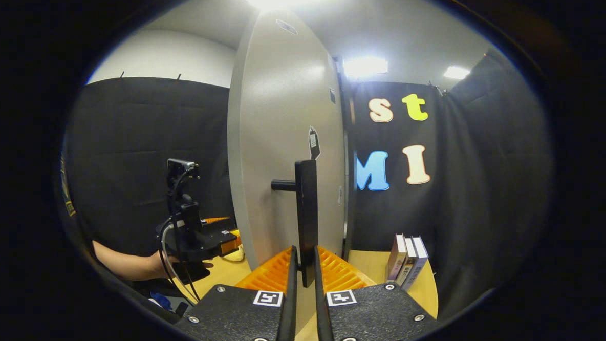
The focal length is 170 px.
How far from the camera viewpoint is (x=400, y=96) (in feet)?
3.70

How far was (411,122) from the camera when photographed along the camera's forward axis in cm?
104.4

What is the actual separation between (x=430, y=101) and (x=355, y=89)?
73.1cm

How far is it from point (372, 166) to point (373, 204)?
0.933ft

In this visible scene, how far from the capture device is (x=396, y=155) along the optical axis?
39.60 inches

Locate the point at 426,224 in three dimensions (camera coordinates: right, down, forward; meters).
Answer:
(0.851, 0.413, 0.840)

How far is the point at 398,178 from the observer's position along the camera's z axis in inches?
37.91

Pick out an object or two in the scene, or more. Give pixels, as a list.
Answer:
- door (283, 140)

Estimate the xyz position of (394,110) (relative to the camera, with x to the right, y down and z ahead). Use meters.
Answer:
(0.747, -0.558, 1.108)

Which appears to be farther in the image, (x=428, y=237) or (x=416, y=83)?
(x=416, y=83)

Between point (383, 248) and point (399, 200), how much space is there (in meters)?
0.39

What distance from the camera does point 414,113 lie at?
1054mm

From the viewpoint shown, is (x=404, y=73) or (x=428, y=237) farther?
(x=404, y=73)

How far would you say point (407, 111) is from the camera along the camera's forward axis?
1.08 metres

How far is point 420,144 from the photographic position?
0.97 metres

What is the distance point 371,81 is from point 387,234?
1.49 m

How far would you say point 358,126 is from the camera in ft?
3.74
